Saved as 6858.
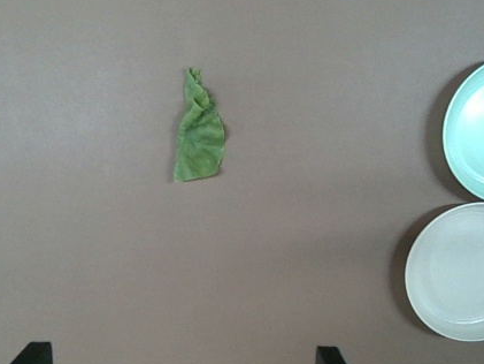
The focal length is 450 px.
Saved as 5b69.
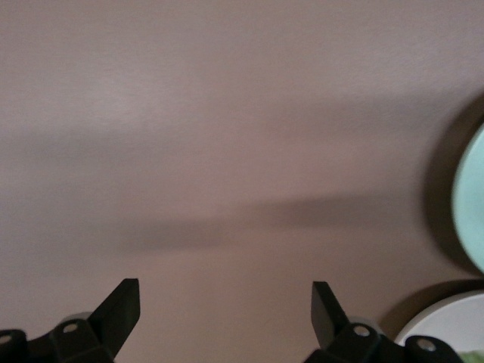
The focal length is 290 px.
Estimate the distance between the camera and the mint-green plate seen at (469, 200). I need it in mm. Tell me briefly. Approximately 250 millimetres.
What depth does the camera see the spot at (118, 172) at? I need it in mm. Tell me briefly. I'd say 273 millimetres.
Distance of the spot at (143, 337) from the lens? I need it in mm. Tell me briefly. About 321 millimetres.
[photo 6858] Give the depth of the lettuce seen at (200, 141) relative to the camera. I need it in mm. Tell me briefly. The depth is 603 millimetres.
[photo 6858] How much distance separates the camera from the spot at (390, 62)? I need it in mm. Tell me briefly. The camera is 615 millimetres from the spot at (390, 62).
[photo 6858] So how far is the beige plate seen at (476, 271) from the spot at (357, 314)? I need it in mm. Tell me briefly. I'd say 175 millimetres.
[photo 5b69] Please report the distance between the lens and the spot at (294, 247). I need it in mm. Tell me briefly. Around 284 millimetres.
